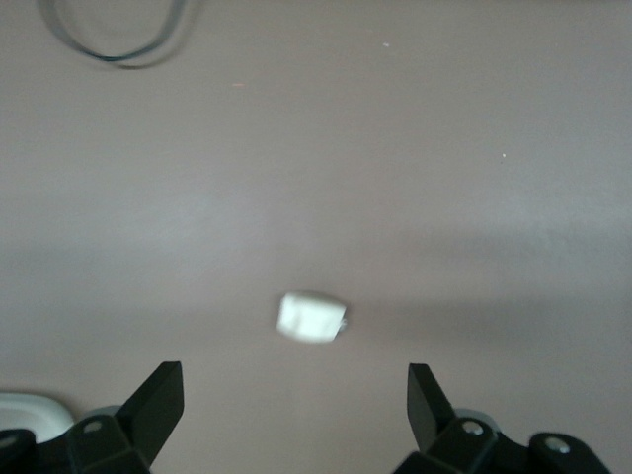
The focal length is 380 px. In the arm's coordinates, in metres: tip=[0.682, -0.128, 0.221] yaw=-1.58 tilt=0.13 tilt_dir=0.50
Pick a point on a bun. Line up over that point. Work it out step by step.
Bun: at (311, 317)
Going straight down, the gripper lands at: (322, 310)
Offset right in the picture ≈ -0.011 m
Offset up in the picture ≈ -0.007 m
Picture right, in the arm's axes = (cos(yaw), sin(yaw)) = (cos(-1.58), sin(-1.58)) = (-0.009, -1.000)
Picture up, in the arm's axes = (-sin(yaw), cos(yaw)) = (1.000, -0.009)
Move = offset right × picture right + offset up × picture up = -0.011 × (-0.009, -1.000) + (-0.007) × (1.000, -0.009) = (-0.007, 0.011) m
Goal = tip + move = (0.682, -0.128) + (-0.007, 0.011) = (0.675, -0.117) m
Distance to move = √((-0.007)² + 0.011²) = 0.013 m
Lined up to begin with (within 0.02 m)? 0.013 < 0.02, so yes
